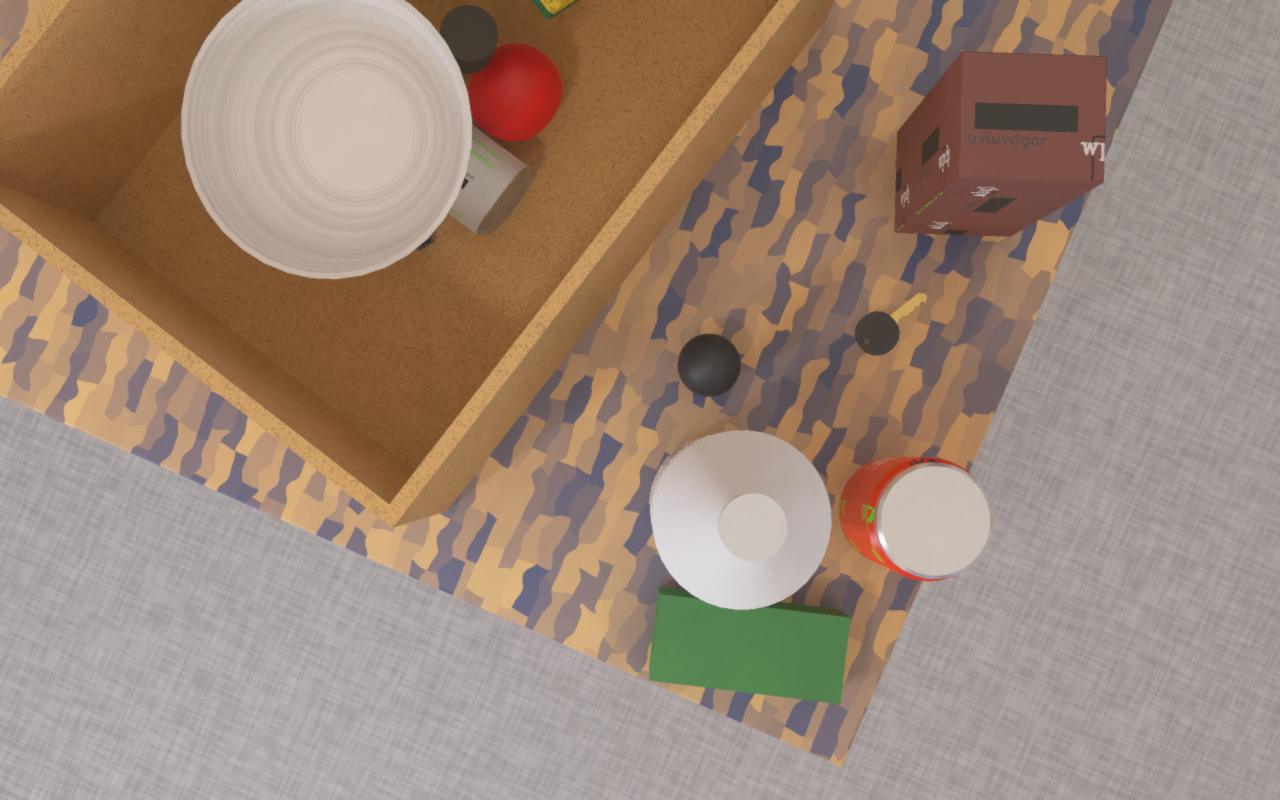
**Question:** Depth check: which is nearer the camera, the bowl at (326, 132) or point (1233, 311)? Reply in plain English.
**Answer:** Between the bowl at (326, 132) and point (1233, 311), the one more in the foreground is the bowl at (326, 132).

**Question:** The cylinder at (470, 37) is how far from the camera? Reply in plain English.
**Answer:** The distance between the lens and the cylinder at (470, 37) is 93.0 cm.

**Question:** How far back from the lens is the bottle at (740, 518)? Reply in plain English.
**Answer:** The depth at the bottle at (740, 518) is 69.7 cm.

**Question:** Next, the distance between the cylinder at (470, 37) and point (938, 583). Reply in plain English.
**Answer:** The direct distance between the cylinder at (470, 37) and point (938, 583) works out to 93.7 cm.

